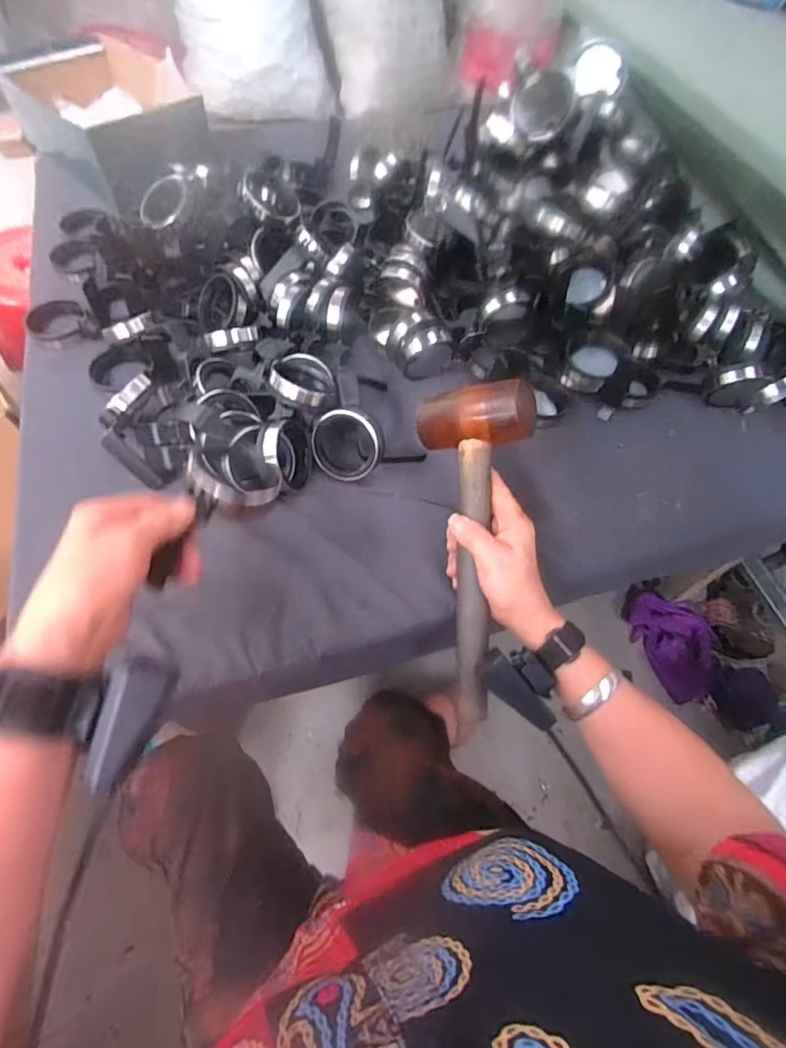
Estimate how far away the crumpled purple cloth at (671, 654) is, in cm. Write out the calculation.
Opposite edges: (637, 592), (706, 697)
Physical size ~ 24.3 cm
Size in the image = sqrt((706 - 637)**2 + (697 - 592)**2) = 126 px
Focal length ~ 490 px
Distance from the camera = focal length * physical size / size in the image = 490 * 24.3 / 126 = 94.5 cm
